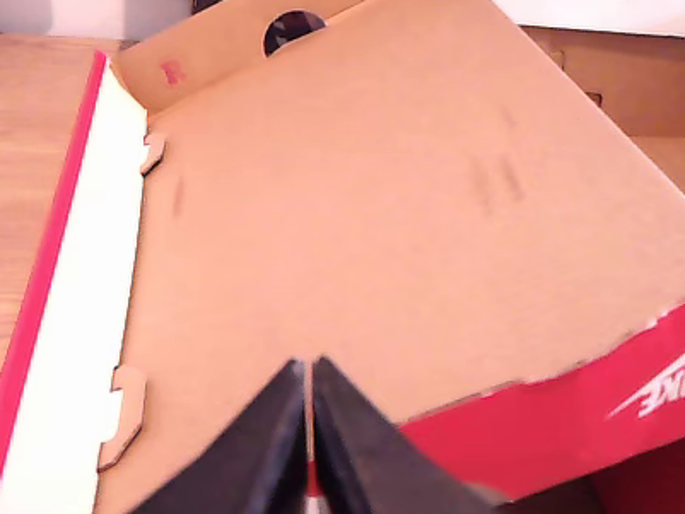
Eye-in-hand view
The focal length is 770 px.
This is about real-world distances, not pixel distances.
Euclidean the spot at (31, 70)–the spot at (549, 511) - 41.7 cm
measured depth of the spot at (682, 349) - 17.6 cm
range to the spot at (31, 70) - 50.2 cm
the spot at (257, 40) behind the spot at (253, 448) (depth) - 32.9 cm
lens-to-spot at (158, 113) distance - 43.3 cm
